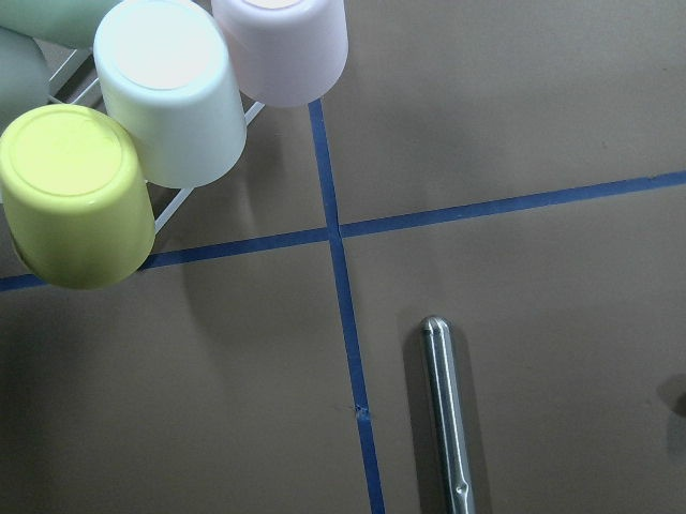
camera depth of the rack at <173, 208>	14 in
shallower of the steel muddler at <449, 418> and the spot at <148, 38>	The spot at <148, 38>
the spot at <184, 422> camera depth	14 in
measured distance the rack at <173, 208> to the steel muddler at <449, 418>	10 in
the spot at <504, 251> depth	14 in
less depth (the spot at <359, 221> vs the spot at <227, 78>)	The spot at <227, 78>
